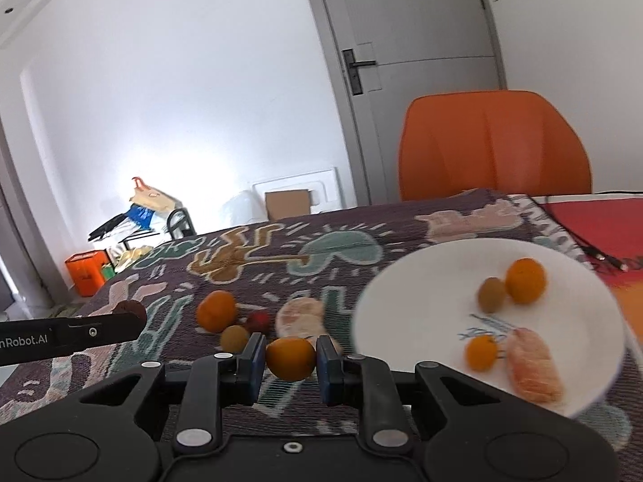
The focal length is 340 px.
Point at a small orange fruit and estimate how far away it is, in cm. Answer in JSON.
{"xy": [290, 357], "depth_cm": 11.5}
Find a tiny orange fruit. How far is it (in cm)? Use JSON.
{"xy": [481, 352], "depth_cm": 19.2}
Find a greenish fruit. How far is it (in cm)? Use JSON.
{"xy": [491, 294], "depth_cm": 23.2}
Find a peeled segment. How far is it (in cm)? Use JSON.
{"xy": [535, 370], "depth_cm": 15.8}
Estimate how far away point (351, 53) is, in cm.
136.5
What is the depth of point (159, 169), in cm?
187.3
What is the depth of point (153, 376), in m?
0.080
